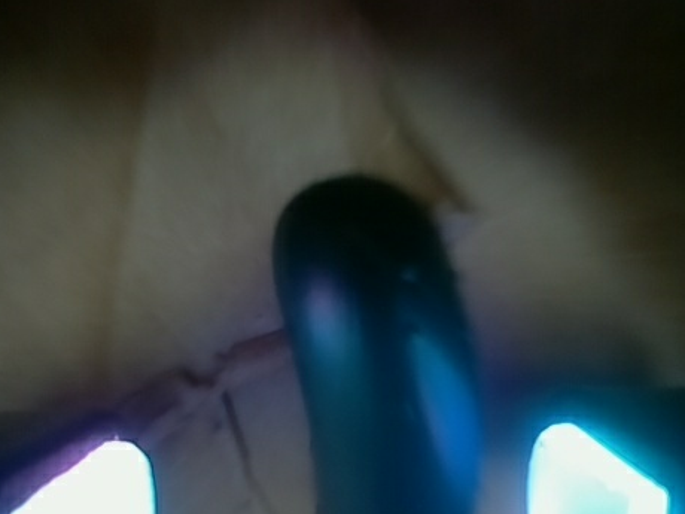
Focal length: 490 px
Prompt: Less than 100 mm from the camera: is that where the surface at column 48, row 303 is?
Response: yes

Prompt: What is the true 3D distance from the surface at column 508, row 307 to the surface at column 133, row 73 (mm)?
Response: 76

Prompt: For this image, determine the depth of the surface at column 137, row 251. Use mm.
Response: 85

